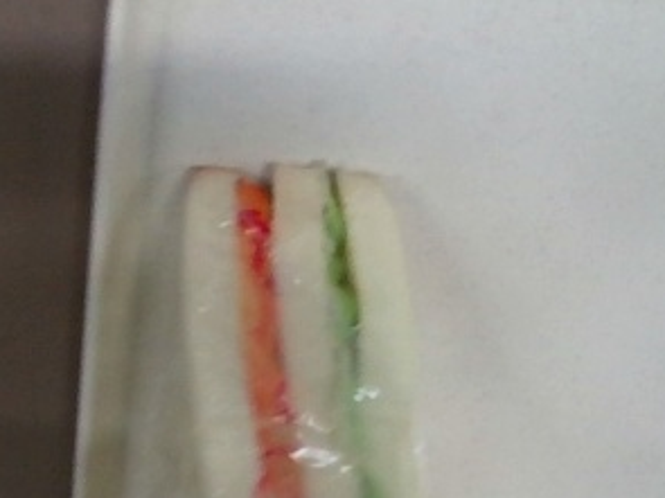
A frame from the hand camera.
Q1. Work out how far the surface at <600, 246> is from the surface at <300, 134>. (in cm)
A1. about 8.2 centimetres

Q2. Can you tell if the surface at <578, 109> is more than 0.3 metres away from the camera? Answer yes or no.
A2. no

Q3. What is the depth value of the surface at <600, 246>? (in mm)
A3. about 230 millimetres

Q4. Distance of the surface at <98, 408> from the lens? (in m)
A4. about 0.227 metres

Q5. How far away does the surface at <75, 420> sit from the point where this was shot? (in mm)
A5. about 234 millimetres

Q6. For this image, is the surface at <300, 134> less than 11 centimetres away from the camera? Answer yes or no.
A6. no

